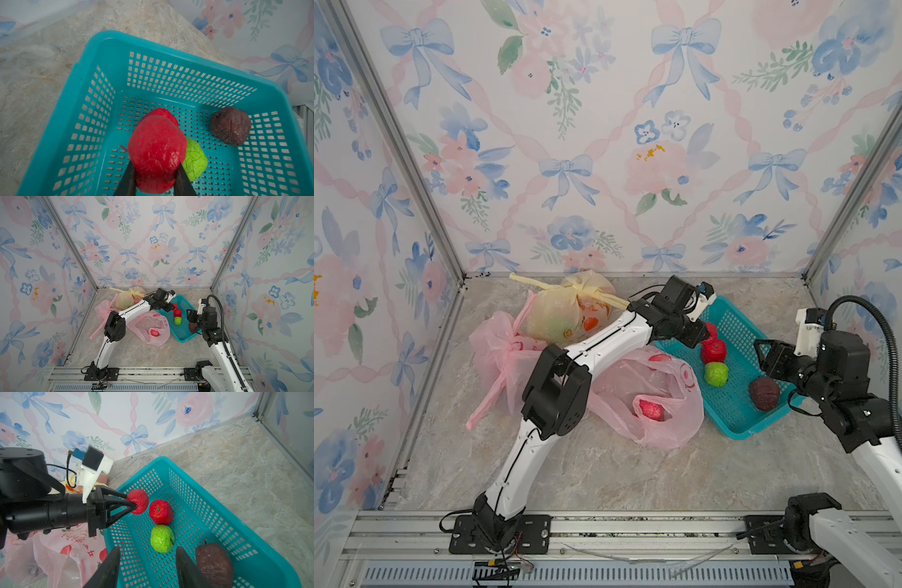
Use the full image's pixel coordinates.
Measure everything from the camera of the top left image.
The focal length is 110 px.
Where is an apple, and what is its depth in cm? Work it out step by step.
Location: (157, 153)
Edges: (128, 143), (178, 165)
Apparent size = sqrt((178 - 128)^2 + (165 - 143)^2) = 55 px
Actual size ≈ 4.0 cm
Distance = focal length * actual size / apparent size = 110 * 4.0 / 55 = 8.0 cm
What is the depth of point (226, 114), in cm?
22.2
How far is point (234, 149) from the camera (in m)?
0.256
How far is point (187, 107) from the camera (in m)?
0.264
